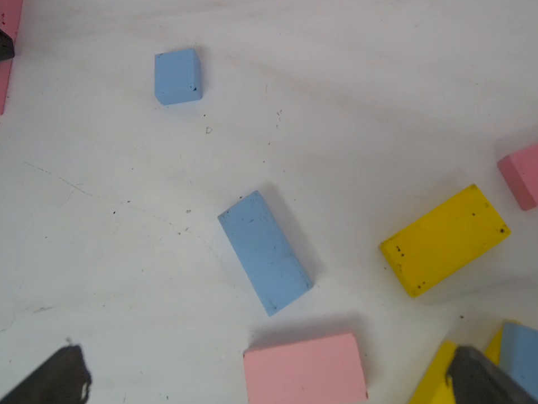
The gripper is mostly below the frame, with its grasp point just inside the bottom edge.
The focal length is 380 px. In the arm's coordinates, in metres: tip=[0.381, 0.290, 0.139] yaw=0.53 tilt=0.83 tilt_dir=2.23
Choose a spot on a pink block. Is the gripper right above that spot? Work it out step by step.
Pink block: at (300, 376)
Where the gripper would land: (295, 341)
Error right in the image ≈ 0.003 m
Error up in the image ≈ -0.015 m
Image right, in the arm's axes = (cos(yaw), sin(yaw)) = (cos(0.53), sin(0.53)) = (0.863, 0.506)
Image up, in the arm's axes = (-sin(yaw), cos(yaw)) = (-0.506, 0.863)
Move = error right × image right + error up × image up = 0.003 × (0.863, 0.506) + (-0.015) × (-0.506, 0.863) = (0.010, -0.011) m
Goal = tip + move = (0.381, 0.290) + (0.010, -0.011) = (0.391, 0.279) m
Distance to move = √(0.010² + (-0.011)²) = 0.015 m
Lined up (within 0.02 m)? 0.015 < 0.02, so yes
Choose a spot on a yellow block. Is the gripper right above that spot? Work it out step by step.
Yellow block: at (457, 232)
Where the gripper would land: (295, 341)
Error right in the image ≈ 0.088 m
Error up in the image ≈ 0.052 m
Image right, in the arm's axes = (cos(yaw), sin(yaw)) = (cos(0.53), sin(0.53)) = (0.863, 0.506)
Image up, in the arm's axes = (-sin(yaw), cos(yaw)) = (-0.506, 0.863)
Move = error right × image right + error up × image up = 0.088 × (0.863, 0.506) + 0.052 × (-0.506, 0.863) = (0.050, 0.089) m
Goal = tip + move = (0.381, 0.290) + (0.050, 0.089) = (0.431, 0.379) m
Distance to move = √(0.050² + 0.089²) = 0.102 m
Lined up (within 0.02 m)? 0.102 ≥ 0.02, so no
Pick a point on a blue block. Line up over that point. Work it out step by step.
Blue block: at (278, 276)
Where the gripper would land: (295, 341)
Error right in the image ≈ -0.009 m
Error up in the image ≈ 0.031 m
Image right, in the arm's axes = (cos(yaw), sin(yaw)) = (cos(0.53), sin(0.53)) = (0.863, 0.506)
Image up, in the arm's axes = (-sin(yaw), cos(yaw)) = (-0.506, 0.863)
Move = error right × image right + error up × image up = -0.009 × (0.863, 0.506) + 0.031 × (-0.506, 0.863) = (-0.023, 0.022) m
Goal = tip + move = (0.381, 0.290) + (-0.023, 0.022) = (0.358, 0.312) m
Distance to move = √((-0.023)² + 0.022²) = 0.032 m
Already lined up (within 0.02 m)? 0.032 ≥ 0.02, so no
